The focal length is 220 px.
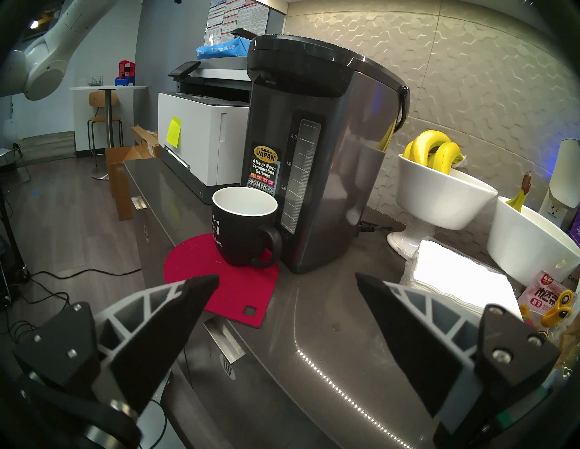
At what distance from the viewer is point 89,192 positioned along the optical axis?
2000mm

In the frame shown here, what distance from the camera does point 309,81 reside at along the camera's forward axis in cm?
24.2

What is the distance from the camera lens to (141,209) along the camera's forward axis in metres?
0.53

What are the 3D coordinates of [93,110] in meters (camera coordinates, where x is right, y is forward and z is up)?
(-2.754, 2.583, 1.571)

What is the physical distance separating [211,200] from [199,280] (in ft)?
1.49

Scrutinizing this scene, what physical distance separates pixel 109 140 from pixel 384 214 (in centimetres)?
337.2

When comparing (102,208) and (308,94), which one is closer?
(308,94)

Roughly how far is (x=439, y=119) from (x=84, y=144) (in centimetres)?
412.8

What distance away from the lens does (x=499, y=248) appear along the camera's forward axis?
0.33 meters

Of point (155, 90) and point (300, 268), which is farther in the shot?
point (155, 90)

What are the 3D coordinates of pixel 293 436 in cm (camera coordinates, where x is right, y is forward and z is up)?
(0.9, 22.3, -26.2)

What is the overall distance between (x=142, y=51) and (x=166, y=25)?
101.5 cm

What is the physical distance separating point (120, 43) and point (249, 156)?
3928mm

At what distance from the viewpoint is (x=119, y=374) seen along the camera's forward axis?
2.02 inches

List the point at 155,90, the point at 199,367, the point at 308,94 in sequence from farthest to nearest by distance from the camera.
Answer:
the point at 155,90
the point at 199,367
the point at 308,94

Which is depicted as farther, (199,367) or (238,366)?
(199,367)

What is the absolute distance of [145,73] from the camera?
93.56 inches

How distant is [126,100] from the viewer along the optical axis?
2762 mm

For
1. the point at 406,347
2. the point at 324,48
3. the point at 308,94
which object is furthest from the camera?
the point at 308,94

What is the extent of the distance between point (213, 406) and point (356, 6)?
1.27 m

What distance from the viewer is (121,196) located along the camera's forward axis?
5.497 feet

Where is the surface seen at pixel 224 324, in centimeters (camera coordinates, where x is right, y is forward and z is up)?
(-8.1, 27.8, -13.7)

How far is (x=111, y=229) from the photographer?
5.263 ft
